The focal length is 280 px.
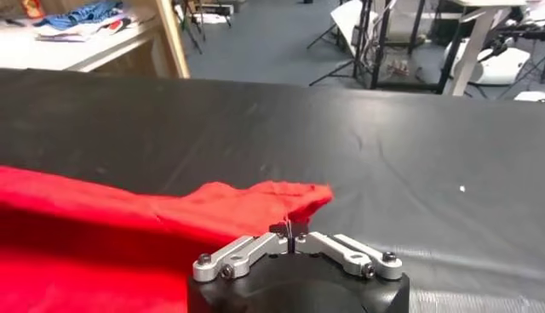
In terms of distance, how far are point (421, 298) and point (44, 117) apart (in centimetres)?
63.2

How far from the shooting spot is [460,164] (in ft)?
1.19

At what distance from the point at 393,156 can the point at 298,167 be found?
13.3 centimetres

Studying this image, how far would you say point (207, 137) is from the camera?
43.5 cm

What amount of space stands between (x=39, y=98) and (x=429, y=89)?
7.977 ft

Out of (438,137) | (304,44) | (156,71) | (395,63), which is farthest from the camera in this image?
(304,44)

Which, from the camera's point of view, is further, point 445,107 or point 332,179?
point 445,107

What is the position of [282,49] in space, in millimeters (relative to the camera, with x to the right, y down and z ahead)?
(93, -1271, 3180)

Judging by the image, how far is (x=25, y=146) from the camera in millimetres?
432

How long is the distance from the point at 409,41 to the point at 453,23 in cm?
51.5

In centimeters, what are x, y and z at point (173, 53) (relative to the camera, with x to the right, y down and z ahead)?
(-37.9, -40.7, 104.7)

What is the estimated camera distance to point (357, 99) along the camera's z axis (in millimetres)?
505

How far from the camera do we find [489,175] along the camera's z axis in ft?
1.13

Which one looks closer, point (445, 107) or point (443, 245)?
point (443, 245)

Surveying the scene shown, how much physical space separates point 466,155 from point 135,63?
125.6cm

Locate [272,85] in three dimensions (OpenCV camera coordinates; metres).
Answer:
(-0.002, -0.152, 0.562)

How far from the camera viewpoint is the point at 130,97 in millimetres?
552

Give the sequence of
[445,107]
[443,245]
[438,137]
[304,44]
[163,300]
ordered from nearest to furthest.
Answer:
[163,300] < [443,245] < [438,137] < [445,107] < [304,44]

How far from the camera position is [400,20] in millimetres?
3378

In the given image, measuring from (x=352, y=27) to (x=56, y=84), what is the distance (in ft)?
9.28

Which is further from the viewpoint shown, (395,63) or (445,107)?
(395,63)

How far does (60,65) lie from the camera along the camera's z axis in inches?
29.77

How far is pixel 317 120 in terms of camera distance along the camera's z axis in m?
0.46
